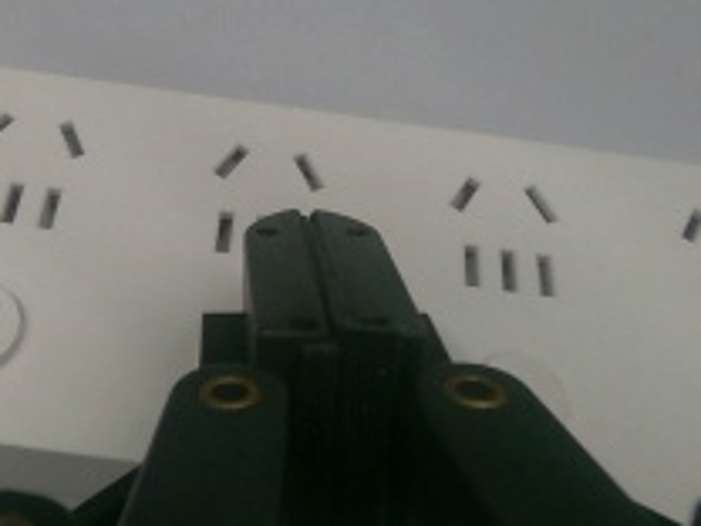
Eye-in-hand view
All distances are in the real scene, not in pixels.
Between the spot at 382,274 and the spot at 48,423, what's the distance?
Just about 2.1in.
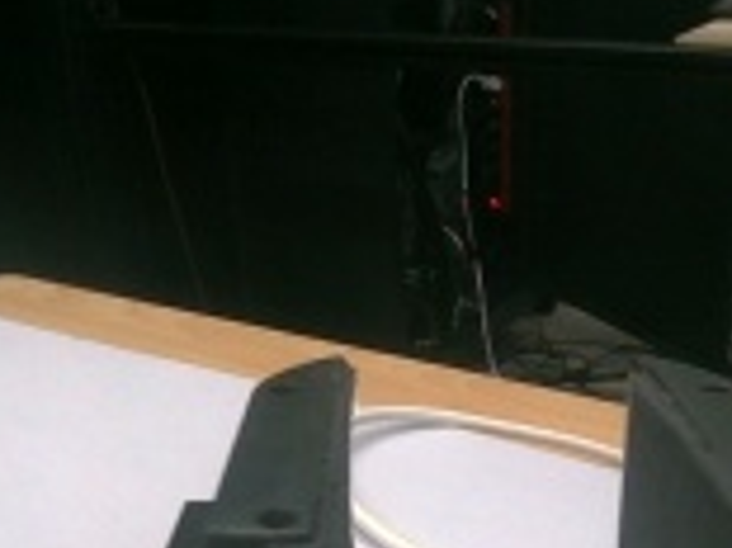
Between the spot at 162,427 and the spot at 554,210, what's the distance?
Just about 71.8in.
